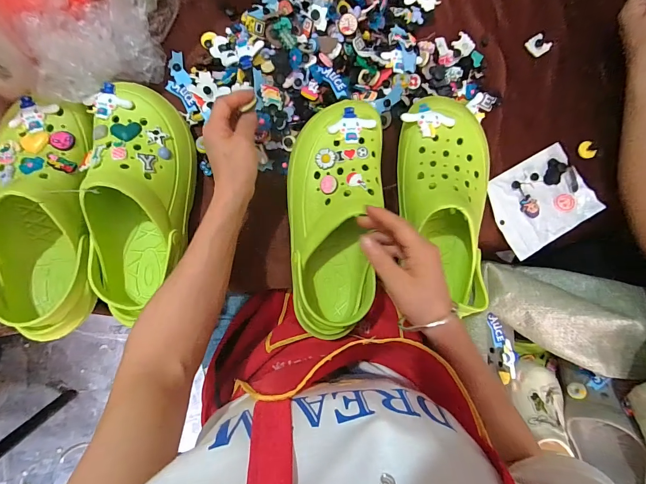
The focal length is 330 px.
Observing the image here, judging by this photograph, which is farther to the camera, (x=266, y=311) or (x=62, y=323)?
(x=266, y=311)

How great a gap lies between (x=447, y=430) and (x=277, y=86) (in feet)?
1.422

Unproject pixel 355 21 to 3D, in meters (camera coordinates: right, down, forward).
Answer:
(0.045, -0.302, 0.452)

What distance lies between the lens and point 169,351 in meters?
0.303

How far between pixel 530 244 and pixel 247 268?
1.377 ft

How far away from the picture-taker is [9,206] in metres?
0.412

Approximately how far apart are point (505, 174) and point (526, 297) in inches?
7.13

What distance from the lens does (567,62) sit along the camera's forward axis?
49.8 centimetres

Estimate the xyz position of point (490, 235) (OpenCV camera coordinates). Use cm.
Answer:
(24.7, -1.0, 48.6)

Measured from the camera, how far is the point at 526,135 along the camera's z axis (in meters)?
0.499

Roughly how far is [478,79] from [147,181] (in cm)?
47.3

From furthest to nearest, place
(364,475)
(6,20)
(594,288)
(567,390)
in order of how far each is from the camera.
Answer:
(567,390) → (594,288) → (6,20) → (364,475)

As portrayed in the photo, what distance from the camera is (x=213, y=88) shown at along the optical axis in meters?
0.442

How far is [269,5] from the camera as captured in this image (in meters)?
0.459

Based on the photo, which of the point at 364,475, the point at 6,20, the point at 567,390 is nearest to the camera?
the point at 364,475

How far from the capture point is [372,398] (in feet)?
0.766

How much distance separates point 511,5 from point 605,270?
0.430m

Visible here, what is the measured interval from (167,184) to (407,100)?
1.124 feet

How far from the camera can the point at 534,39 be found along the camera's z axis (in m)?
0.496

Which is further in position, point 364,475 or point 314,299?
point 314,299

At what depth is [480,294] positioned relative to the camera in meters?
0.415

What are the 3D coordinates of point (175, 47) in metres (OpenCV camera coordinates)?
(-0.208, -0.275, 0.465)

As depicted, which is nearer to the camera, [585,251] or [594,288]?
[594,288]
